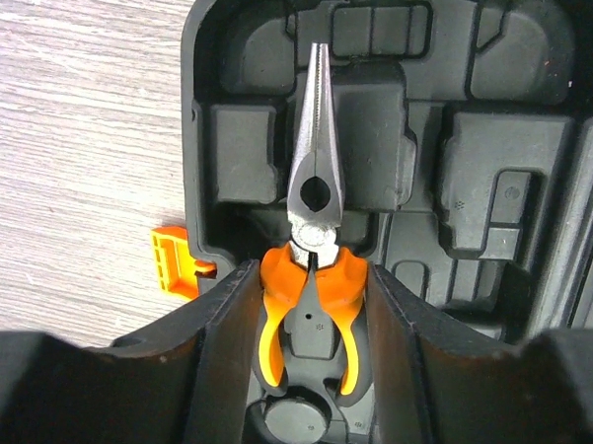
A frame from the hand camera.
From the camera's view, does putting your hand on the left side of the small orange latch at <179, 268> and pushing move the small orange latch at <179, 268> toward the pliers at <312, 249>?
Yes.

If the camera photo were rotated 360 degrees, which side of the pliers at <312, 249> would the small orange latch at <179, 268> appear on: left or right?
Left.

